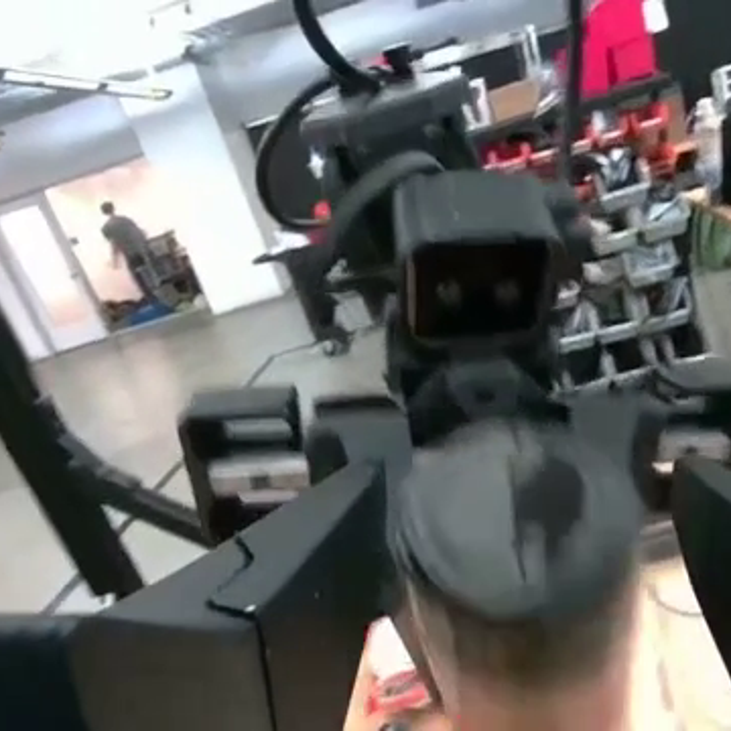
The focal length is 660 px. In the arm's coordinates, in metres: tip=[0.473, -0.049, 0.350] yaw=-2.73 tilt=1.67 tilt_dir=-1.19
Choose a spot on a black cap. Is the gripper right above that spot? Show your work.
Black cap: at (510, 516)
Going straight down, the gripper lands at: (543, 538)
Error right in the image ≈ -0.005 m
Error up in the image ≈ 0.004 m
Image right, in the arm's axes = (cos(yaw), sin(yaw)) = (cos(-2.73), sin(-2.73)) = (-0.916, -0.400)
Image up, in the arm's axes = (-sin(yaw), cos(yaw)) = (0.400, -0.916)
Move = error right * image right + error up * image up = -0.005 * (-0.916, -0.400) + 0.004 * (0.400, -0.916) = (0.006, -0.002) m
Goal = tip + move = (0.473, -0.049) + (0.006, -0.002) = (0.479, -0.051) m
Distance to move = sqrt(0.006^2 + (-0.002)^2) = 0.006 m
Lined up (within 0.02 m)? 0.006 < 0.02, so yes
